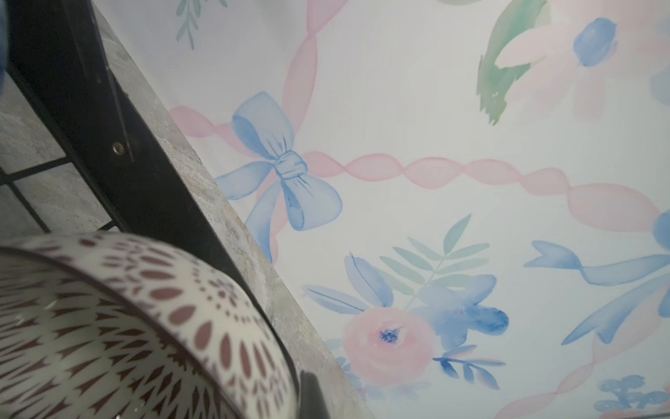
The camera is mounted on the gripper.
The surface at (331, 69) from the surface at (278, 158), distance?
=> 8.9 centimeters
Depth estimate for the surface at (321, 285), please.
=> 36.5 centimeters
What's the z-distance of the surface at (609, 171) from the camera?
=> 31.4 centimeters
Depth of the surface at (292, 203) from the viewer?
=> 31.6 centimeters
